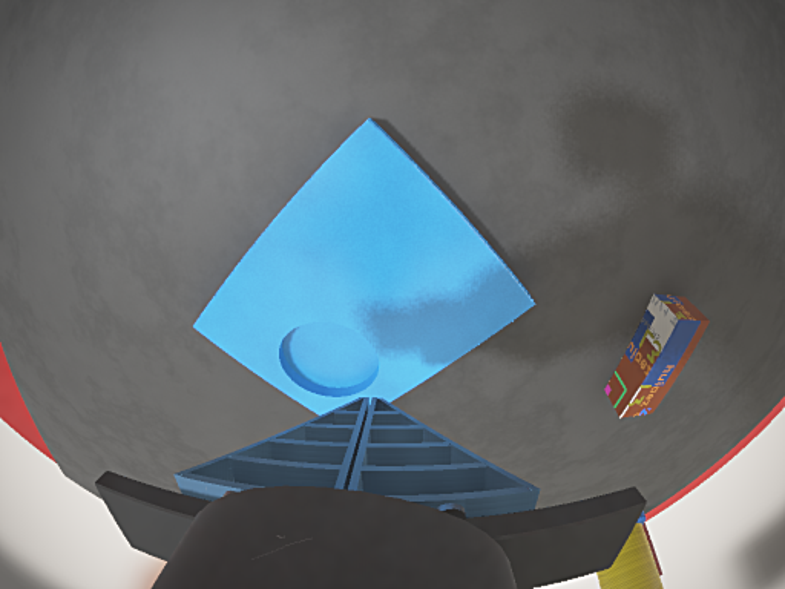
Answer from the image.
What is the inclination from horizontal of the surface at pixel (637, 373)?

89 degrees

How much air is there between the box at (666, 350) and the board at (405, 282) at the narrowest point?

6.9 centimeters

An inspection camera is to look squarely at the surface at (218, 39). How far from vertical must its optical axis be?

0 degrees

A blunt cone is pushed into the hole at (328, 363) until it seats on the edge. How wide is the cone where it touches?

4.3 centimeters

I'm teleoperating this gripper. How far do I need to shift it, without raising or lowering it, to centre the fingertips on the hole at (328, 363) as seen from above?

2.3 centimeters

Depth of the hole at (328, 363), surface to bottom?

0.6 centimeters

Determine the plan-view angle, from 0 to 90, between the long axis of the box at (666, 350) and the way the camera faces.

3 degrees

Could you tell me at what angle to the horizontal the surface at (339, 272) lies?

0 degrees

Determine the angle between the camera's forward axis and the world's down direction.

32 degrees

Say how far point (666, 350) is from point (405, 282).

12.5 centimeters

